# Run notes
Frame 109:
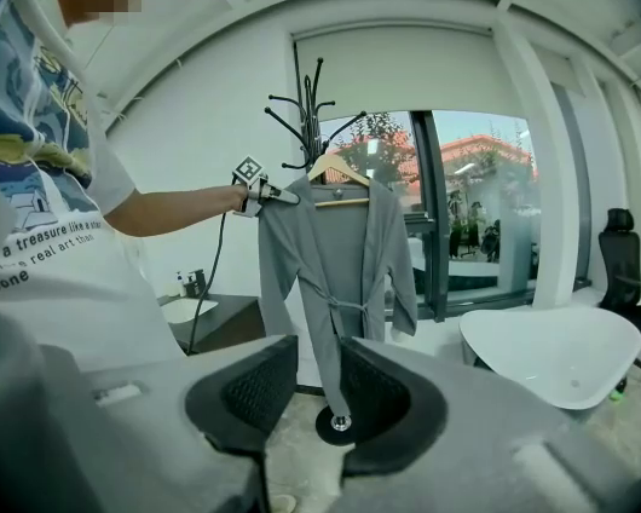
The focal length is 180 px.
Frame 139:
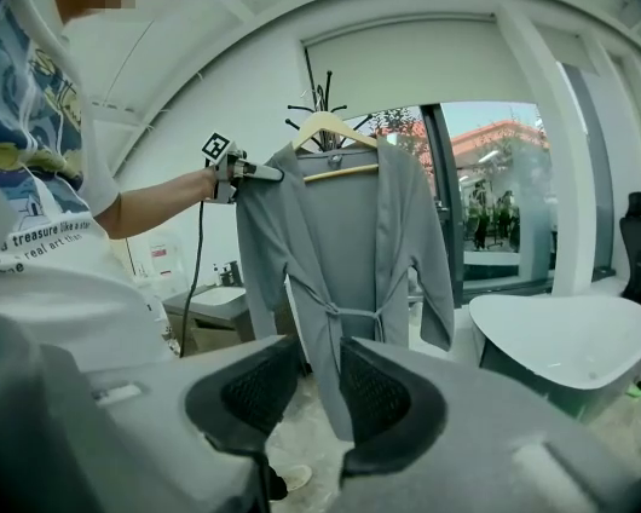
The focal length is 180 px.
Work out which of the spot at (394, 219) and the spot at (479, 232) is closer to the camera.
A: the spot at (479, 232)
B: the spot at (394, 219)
B
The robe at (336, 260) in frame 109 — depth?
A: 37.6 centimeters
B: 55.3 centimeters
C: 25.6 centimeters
B
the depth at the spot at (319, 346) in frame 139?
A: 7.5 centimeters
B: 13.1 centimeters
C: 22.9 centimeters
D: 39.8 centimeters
D
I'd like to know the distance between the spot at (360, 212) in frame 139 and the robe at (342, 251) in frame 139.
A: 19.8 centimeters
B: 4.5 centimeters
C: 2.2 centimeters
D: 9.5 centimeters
D
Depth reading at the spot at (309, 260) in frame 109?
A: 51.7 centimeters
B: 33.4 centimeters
A
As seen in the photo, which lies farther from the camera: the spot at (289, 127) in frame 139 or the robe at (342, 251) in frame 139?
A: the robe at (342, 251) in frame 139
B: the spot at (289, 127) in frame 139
B
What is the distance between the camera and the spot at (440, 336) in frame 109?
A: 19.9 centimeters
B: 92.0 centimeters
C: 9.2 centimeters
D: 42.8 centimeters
B
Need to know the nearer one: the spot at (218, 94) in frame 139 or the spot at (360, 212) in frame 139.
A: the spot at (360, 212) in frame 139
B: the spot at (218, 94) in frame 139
A
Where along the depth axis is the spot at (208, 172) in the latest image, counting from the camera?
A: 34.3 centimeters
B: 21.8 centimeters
A
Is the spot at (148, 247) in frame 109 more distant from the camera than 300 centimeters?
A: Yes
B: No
B
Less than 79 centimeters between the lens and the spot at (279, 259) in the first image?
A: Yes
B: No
A
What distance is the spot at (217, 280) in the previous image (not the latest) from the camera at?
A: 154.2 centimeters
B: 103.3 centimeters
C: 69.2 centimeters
B
